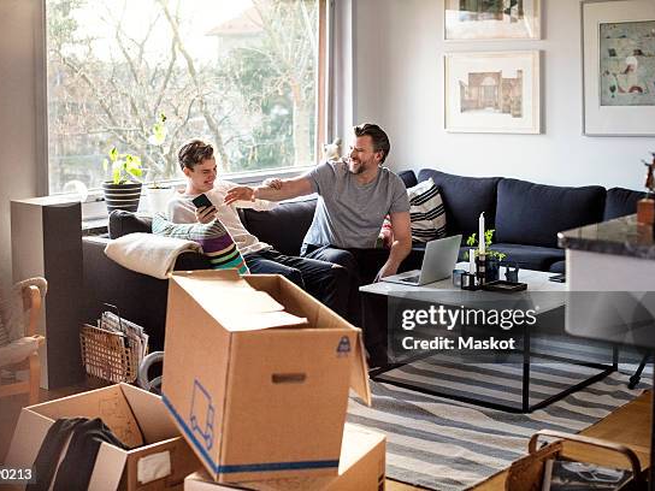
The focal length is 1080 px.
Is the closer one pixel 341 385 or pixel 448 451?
pixel 341 385

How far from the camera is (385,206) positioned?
539cm

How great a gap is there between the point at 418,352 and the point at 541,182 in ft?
5.38

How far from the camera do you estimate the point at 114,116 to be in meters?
5.52

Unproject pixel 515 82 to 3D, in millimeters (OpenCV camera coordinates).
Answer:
(1132, -980, 6479)

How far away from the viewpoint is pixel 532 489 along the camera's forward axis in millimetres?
3201

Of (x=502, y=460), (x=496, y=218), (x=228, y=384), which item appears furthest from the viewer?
(x=496, y=218)

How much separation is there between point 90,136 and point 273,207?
1045mm

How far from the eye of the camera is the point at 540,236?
605 centimetres

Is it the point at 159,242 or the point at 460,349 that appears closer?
the point at 159,242

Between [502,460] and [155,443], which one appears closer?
[155,443]

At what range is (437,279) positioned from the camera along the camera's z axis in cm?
500

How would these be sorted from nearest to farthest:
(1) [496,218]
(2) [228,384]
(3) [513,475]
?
(2) [228,384], (3) [513,475], (1) [496,218]

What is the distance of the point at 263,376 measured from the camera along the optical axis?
2573mm

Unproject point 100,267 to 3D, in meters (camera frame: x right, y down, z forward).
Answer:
(-1.04, 0.10, 4.93)

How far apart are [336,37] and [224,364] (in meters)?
4.64

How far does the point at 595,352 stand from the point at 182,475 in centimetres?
293

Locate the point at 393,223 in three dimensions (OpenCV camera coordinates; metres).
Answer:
(0.33, -0.11, 5.41)

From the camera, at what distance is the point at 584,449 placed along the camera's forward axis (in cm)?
411

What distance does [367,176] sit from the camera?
5.38 m

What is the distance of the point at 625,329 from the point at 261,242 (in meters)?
2.87

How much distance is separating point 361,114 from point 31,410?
416 cm

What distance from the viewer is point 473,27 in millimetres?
6599
